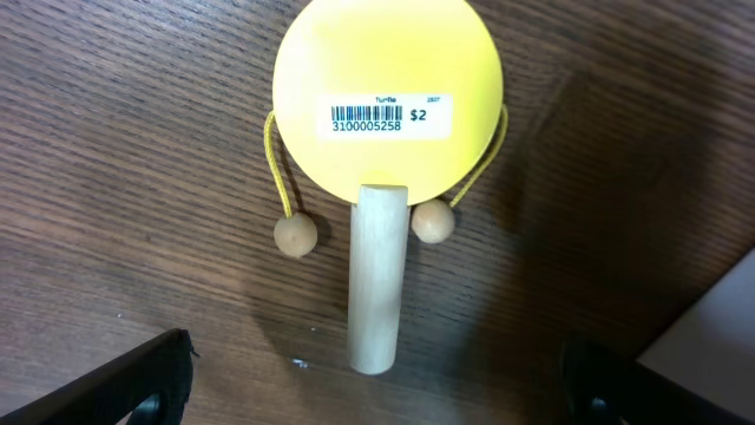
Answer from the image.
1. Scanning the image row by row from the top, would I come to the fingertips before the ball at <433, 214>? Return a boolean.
False
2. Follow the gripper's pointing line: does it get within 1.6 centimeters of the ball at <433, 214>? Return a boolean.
False
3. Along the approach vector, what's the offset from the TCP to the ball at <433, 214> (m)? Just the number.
0.018
